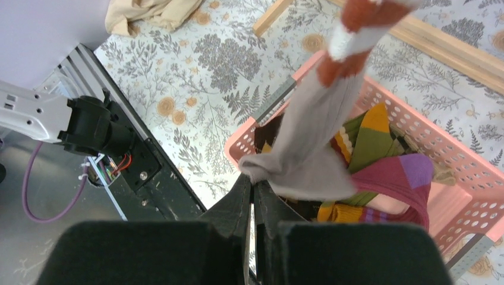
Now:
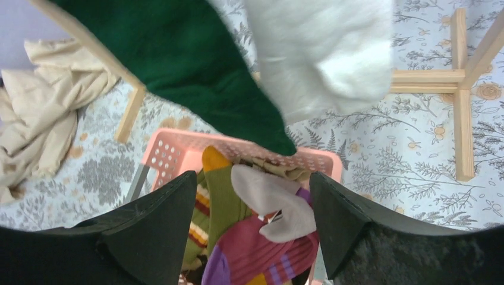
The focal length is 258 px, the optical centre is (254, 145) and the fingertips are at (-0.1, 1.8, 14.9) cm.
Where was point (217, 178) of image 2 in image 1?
[372, 139]
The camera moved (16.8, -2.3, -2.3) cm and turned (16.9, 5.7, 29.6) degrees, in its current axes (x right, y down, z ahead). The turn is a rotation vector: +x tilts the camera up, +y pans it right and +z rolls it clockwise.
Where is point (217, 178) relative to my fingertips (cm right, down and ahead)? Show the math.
In image 1: (372, 139)
Lens distortion: small
With the camera's turn undone = (372, 139) rotated by (-16.9, -5.7, -29.6) degrees = (345, 162)
Parallax in x = 345 - 217 = 128 px
Pixels from centre = 345 - 254 = 91 px
Depth = (focal length * move right - pixels from centre * move ahead) / parallax = (258 * 16.8 - 91 * (-2.3)) / 128 = (4334.4 - (-209.3)) / 128 = 4543.7 / 128 = 35.5 cm
Right of the camera = (x - centre x) * depth / focal length = (217 - 254) * 35.5 / 258 = -5.1 cm
Down from the camera = (y - centre y) * depth / focal length = (178 - 145) * 35.5 / 258 = 4.5 cm
Offset = (right, down, depth) - fingertips = (-5.1, 4.5, 35.5) - (-0.1, 1.8, 14.9) = (-5.0, 2.7, 20.6) cm
Between the fingers? no
